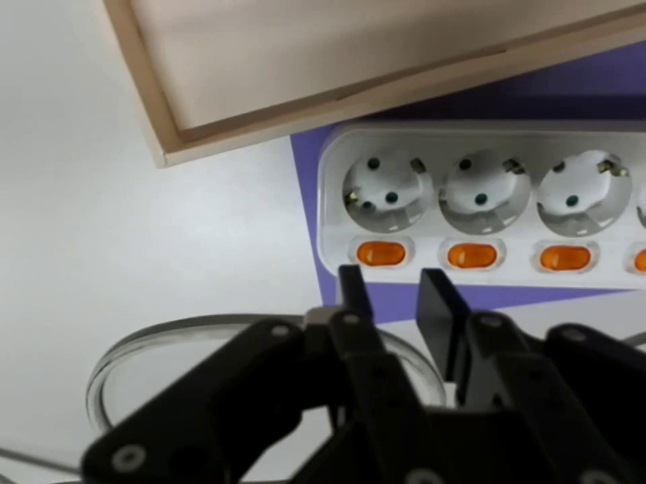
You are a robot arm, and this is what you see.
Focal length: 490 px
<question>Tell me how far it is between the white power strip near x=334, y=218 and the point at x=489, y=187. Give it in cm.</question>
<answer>Approximately 7.2 centimetres</answer>
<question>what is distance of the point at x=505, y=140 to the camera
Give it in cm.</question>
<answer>Approximately 21.6 centimetres</answer>
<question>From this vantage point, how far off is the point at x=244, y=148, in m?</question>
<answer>Approximately 0.253 metres</answer>
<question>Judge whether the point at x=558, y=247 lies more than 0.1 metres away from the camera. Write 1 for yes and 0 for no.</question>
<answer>1</answer>
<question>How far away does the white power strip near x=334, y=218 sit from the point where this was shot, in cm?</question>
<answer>Approximately 22.7 centimetres</answer>
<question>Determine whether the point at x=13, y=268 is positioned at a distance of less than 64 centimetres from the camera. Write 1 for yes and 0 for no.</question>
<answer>1</answer>
